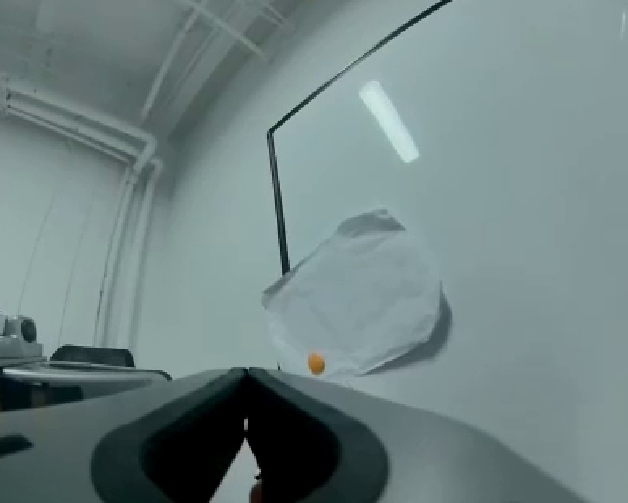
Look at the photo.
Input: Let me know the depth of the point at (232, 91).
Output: 71.7 in, roughly.
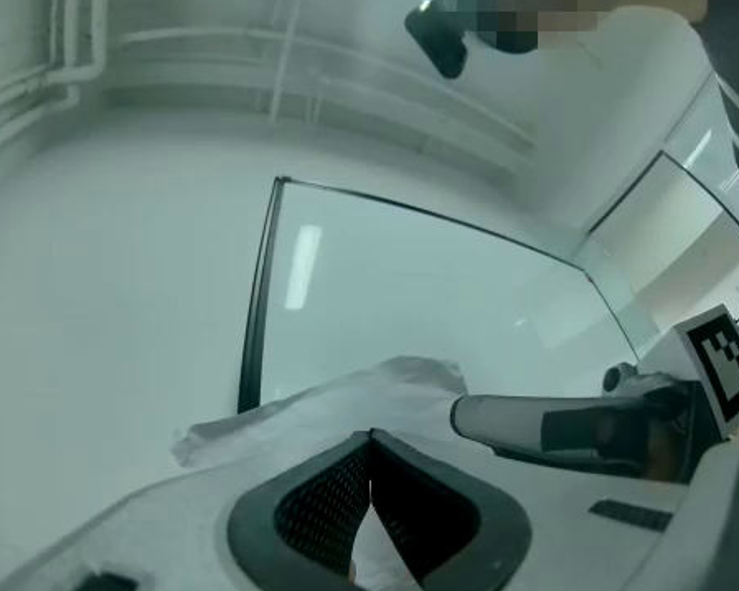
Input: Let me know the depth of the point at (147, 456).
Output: 5.7 in, roughly.
